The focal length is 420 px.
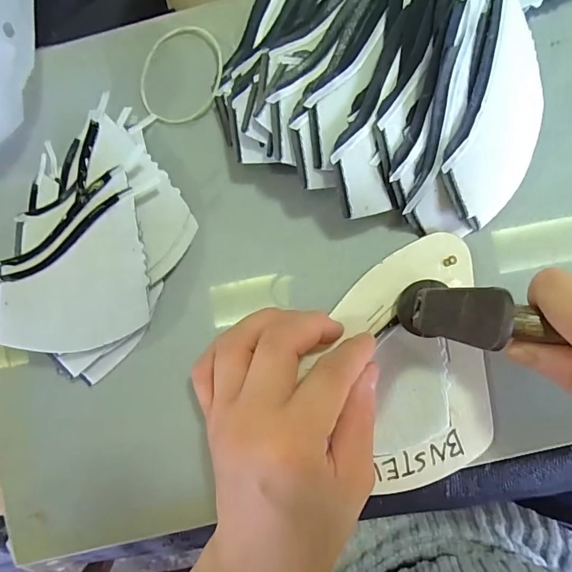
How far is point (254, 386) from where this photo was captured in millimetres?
184

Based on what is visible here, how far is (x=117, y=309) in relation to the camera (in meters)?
0.220

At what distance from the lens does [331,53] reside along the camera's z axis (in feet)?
0.660

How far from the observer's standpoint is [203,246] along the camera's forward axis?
23.7cm

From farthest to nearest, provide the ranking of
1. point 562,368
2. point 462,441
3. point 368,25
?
point 462,441, point 368,25, point 562,368

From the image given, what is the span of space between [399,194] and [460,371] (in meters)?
0.099

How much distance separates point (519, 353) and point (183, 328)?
17.0cm

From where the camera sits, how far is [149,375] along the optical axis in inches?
9.36

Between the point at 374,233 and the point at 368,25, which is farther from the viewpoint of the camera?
the point at 374,233

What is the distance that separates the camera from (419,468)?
0.730 ft

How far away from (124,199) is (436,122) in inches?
6.18

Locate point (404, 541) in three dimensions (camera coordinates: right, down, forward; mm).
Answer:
(88, 191, 312)

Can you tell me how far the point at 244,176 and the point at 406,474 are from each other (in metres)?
0.186

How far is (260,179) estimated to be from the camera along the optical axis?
237mm

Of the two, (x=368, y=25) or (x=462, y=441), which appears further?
(x=462, y=441)

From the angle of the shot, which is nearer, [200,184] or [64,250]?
[64,250]

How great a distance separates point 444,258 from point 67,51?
250mm

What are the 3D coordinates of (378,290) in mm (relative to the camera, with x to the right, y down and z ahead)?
(50, 2, 229)

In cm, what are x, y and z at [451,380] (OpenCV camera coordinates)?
(8.8, 5.0, 22.3)

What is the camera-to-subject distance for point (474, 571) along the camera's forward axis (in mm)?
265

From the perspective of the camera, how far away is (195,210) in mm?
237

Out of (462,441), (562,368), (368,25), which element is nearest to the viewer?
(562,368)

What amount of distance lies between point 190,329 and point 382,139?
0.144 meters
